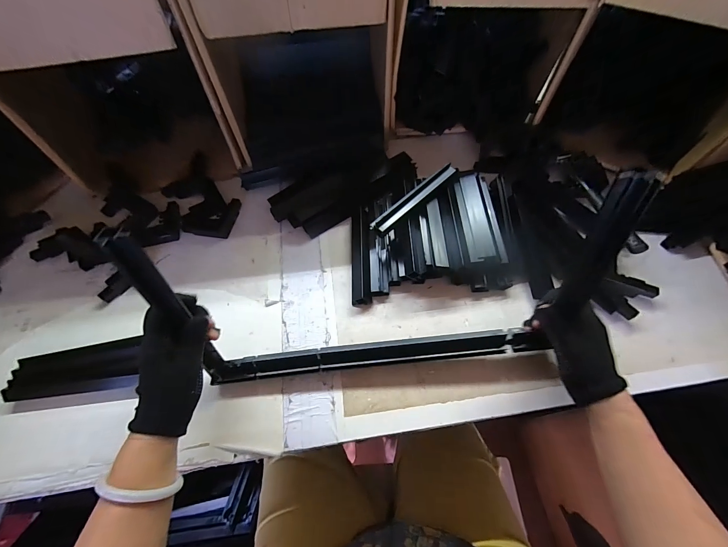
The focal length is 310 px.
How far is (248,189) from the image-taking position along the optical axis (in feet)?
1.916

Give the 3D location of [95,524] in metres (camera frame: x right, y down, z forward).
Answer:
(-0.232, 0.216, 0.271)

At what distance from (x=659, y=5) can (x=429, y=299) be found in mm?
481

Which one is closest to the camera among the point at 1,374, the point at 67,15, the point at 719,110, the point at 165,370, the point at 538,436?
the point at 165,370

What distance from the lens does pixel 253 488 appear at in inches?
25.77

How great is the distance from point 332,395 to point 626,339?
1.384 ft

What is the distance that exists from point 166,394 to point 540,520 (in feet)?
3.714

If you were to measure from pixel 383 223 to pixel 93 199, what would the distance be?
540 millimetres

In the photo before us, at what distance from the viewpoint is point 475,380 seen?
42.6 cm

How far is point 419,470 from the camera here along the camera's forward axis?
0.533 meters

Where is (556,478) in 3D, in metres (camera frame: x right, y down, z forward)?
(0.553, 0.587, 0.900)

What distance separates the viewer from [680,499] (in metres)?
0.284

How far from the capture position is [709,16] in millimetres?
386

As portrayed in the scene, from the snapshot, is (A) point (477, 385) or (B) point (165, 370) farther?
(A) point (477, 385)

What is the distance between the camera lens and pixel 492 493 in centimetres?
50.0

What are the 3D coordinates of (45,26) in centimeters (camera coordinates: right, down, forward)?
(-36.5, -28.3, 35.9)

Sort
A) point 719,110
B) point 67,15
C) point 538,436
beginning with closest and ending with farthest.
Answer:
point 67,15 → point 719,110 → point 538,436

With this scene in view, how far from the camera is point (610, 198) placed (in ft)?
0.879

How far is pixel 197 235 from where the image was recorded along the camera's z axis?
1.771 feet

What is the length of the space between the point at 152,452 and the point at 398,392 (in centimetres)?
27.3

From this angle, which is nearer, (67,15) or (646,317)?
(67,15)

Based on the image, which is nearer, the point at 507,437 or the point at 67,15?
the point at 67,15

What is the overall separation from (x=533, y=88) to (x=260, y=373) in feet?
2.269
